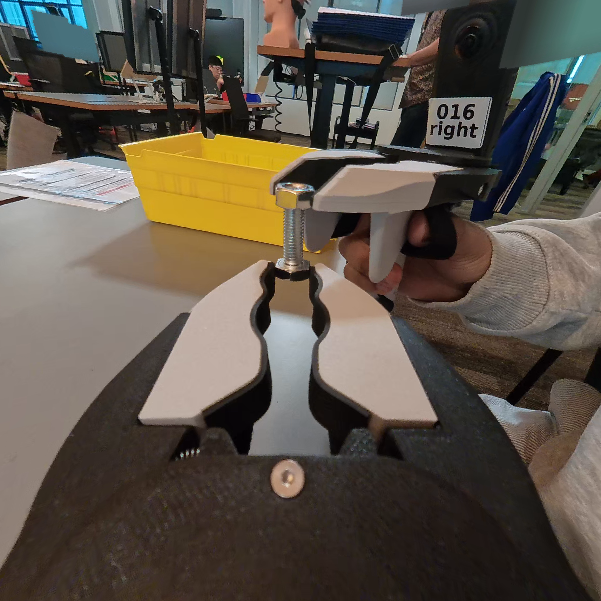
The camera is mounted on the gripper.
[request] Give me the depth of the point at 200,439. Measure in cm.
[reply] 6.4 centimetres
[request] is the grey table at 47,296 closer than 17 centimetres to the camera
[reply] No
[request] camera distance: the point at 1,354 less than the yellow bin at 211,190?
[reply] Yes
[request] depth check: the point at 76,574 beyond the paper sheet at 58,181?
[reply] No
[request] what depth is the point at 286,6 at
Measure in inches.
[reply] 49.7 inches
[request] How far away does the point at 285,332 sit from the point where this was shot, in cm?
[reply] 26.2 centimetres
